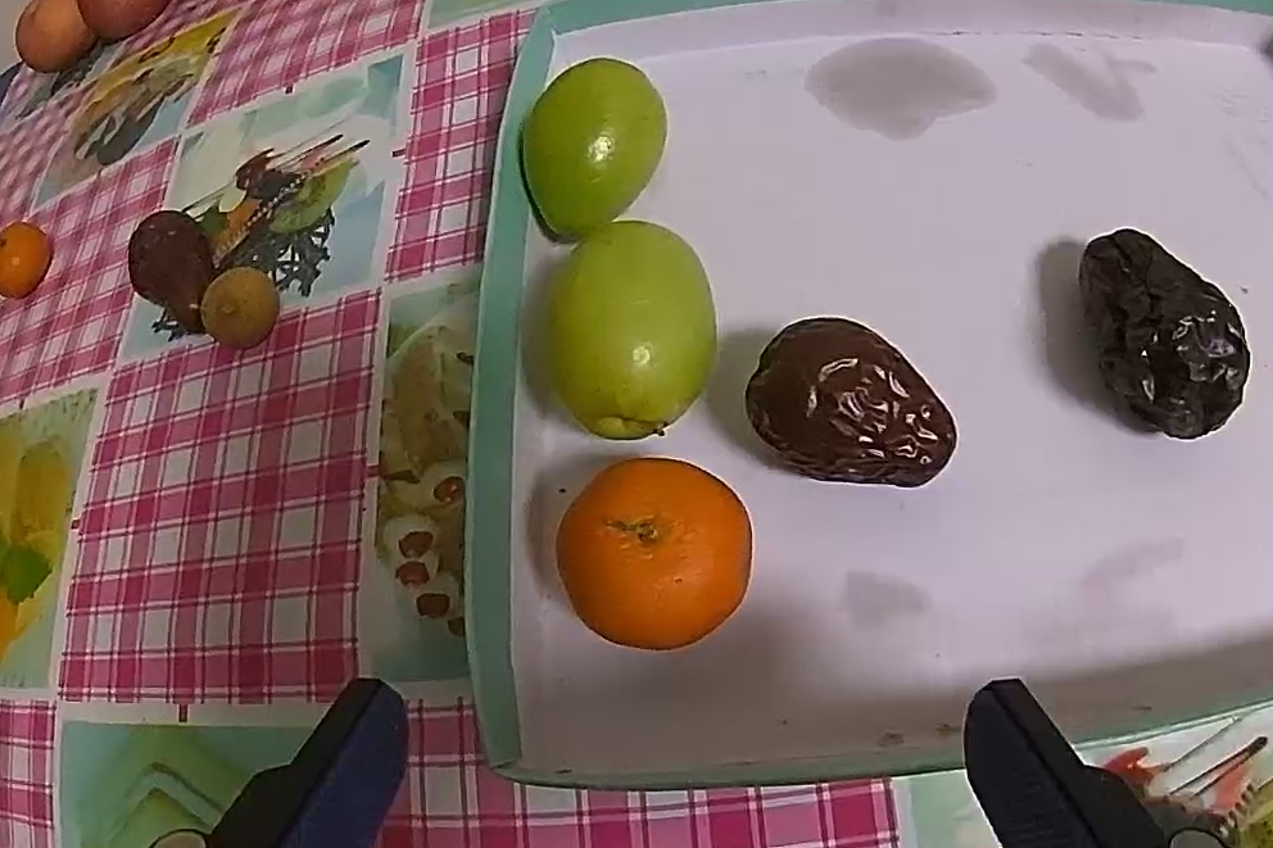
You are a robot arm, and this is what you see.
From this photo, how wide is the dark brown wrinkled fruit at 837,402?
A. 1.6 centimeters
B. 4.3 centimeters
C. 2.6 centimeters
B. 4.3 centimeters
Work out how far the dark brown wrinkled fruit at 837,402 is from the camera's viewpoint.
A. 15.3 centimeters
B. 26.9 centimeters
A. 15.3 centimeters
The white tray — depth?
A. 8.0 centimeters
B. 31.7 centimeters
C. 16.0 centimeters
C. 16.0 centimeters
